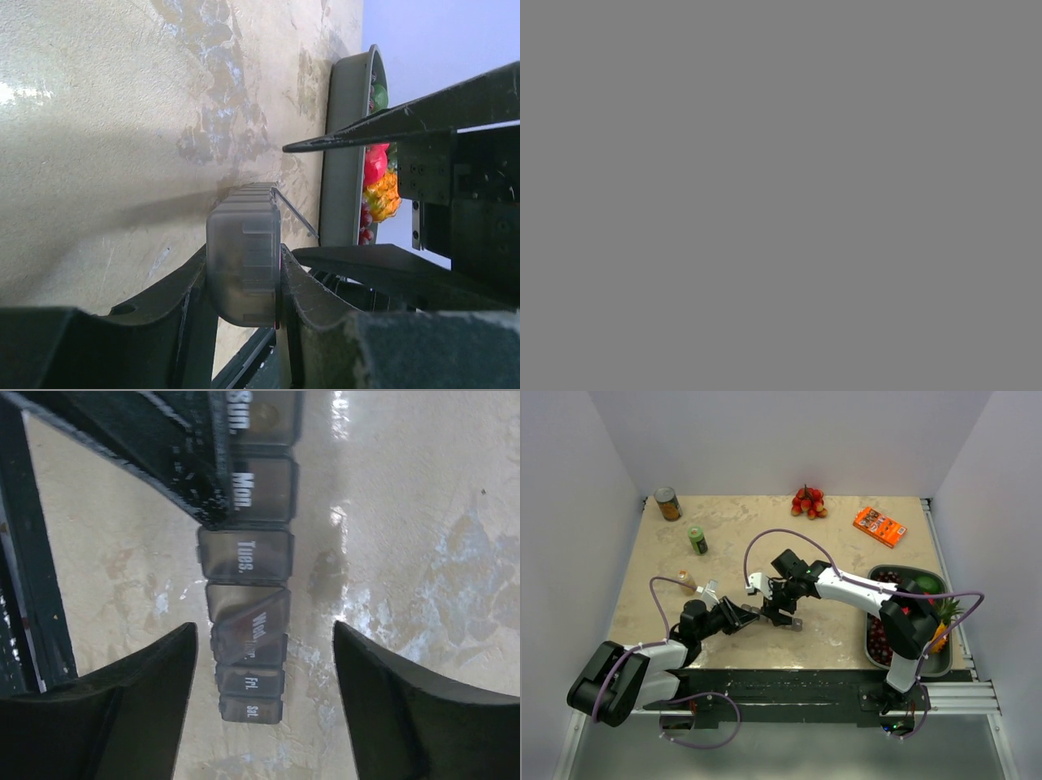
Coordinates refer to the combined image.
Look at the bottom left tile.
Question: State the lateral offset of the lid marked Wed near (259, 616) with respect to the gripper tips. I need it in m. Just the number. Positive means right.
Answer: -0.002

Question: How far must the jaws travel forward to reach the level of the lid marked Wed near (259, 616) (m)? Just the number.
Answer: 0.005

